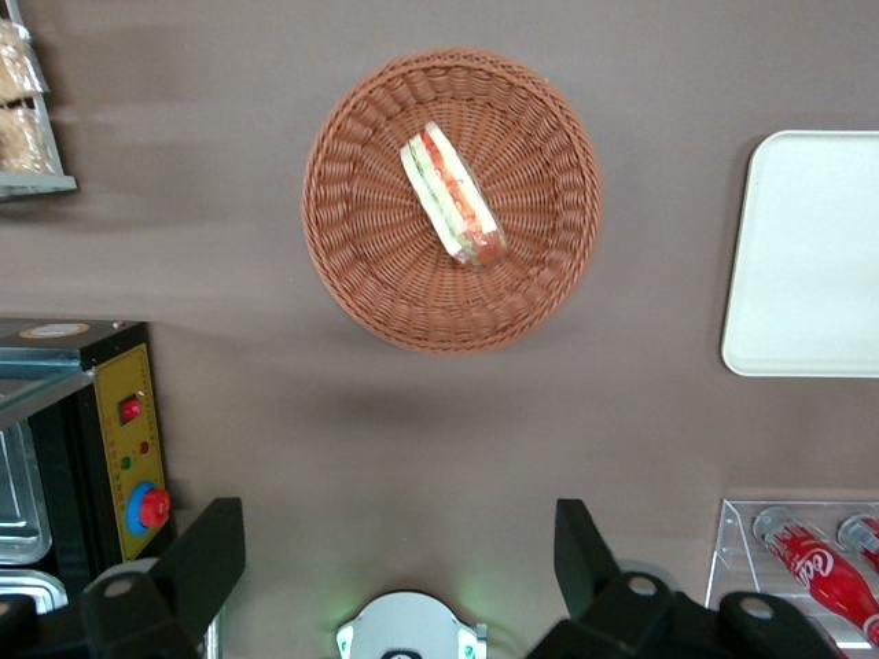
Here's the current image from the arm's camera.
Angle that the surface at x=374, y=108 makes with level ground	61 deg
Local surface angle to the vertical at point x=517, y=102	26 deg
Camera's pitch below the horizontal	76 deg
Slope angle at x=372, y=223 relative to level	1 deg
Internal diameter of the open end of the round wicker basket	27.4 centimeters
